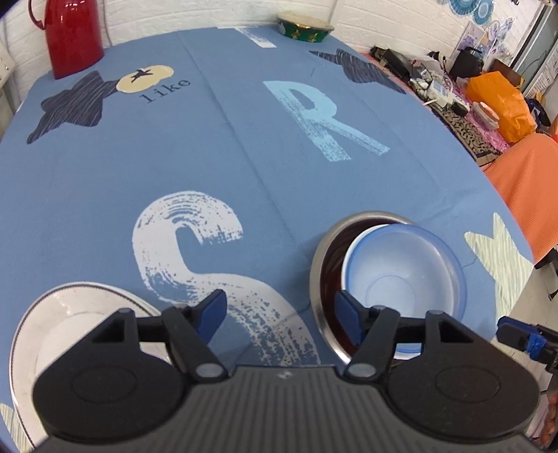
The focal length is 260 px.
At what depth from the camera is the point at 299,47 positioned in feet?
1.702

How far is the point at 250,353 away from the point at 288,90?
385 mm

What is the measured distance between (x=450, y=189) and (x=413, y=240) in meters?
0.236

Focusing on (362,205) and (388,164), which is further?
(388,164)

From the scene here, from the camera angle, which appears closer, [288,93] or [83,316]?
[83,316]

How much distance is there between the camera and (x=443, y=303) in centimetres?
17.8

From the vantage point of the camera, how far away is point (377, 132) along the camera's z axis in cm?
37.3

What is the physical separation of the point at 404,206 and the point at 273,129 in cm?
19.5

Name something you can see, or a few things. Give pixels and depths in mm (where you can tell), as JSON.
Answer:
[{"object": "blue-clothed desk", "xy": [227, 157], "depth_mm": 282}, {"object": "steel bowl", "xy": [323, 272], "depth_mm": 180}, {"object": "white plate", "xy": [87, 307], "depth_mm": 142}, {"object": "clear blue bowl", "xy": [401, 272]}]

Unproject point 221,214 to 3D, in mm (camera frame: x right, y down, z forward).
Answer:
(-64, -16, 243)

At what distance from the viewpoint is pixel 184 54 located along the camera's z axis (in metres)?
0.410

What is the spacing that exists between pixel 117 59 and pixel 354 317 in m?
0.641

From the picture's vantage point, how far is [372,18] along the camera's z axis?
680mm

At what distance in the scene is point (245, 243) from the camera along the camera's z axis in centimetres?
23.4

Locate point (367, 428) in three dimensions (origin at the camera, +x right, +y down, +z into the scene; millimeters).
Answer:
(16, 40, 40)

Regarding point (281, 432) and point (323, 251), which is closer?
point (281, 432)

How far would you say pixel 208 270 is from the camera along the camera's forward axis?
8.43 inches

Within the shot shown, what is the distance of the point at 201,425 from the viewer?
0.130 feet
